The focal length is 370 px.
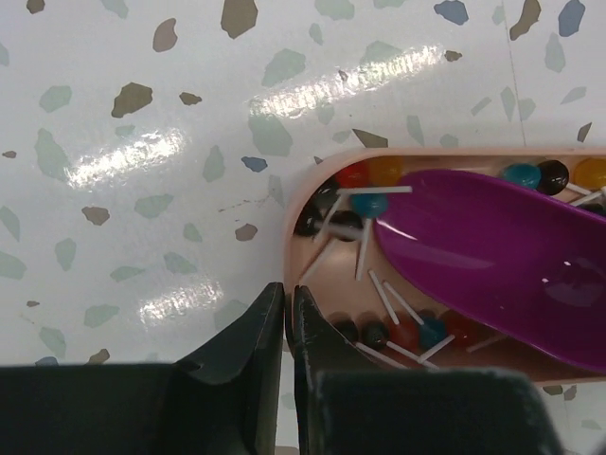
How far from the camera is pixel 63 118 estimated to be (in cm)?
15.1

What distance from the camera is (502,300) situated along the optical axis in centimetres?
16.3

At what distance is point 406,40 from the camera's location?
0.160 metres

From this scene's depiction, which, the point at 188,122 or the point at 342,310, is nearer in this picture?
the point at 188,122

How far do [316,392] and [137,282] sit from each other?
6.30 inches

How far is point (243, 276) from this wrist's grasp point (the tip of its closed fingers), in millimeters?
36

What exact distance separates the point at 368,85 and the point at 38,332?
0.621 ft

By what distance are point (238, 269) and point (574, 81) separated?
0.183m

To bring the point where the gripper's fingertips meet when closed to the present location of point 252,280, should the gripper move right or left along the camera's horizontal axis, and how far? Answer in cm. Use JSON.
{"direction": "left", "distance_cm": 1.9}

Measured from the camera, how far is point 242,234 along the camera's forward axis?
6.74 inches

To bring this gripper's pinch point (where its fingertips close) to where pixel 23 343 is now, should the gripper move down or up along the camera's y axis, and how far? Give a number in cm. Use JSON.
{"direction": "down", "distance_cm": 2.9}

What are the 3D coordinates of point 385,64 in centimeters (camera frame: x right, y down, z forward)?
(3.4, -7.3, 16.1)

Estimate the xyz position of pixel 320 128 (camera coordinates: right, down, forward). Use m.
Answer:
(0.005, -0.045, 0.164)

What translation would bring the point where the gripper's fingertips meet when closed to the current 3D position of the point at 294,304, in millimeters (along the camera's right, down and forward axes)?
(4, -1, -33)

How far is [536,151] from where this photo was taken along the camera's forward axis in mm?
164

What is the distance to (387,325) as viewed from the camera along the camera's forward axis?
7.06 inches

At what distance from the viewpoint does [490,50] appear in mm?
165

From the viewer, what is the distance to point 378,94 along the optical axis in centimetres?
16.4

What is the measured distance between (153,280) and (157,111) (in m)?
0.076

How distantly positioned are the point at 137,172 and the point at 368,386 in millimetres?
155

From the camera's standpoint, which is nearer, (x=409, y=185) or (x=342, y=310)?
(x=409, y=185)

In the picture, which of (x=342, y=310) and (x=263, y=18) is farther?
(x=342, y=310)

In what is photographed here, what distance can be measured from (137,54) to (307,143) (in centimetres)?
7.8

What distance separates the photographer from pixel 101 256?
0.166 metres

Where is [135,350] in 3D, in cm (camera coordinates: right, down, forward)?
(-8.4, 5.8, 17.8)
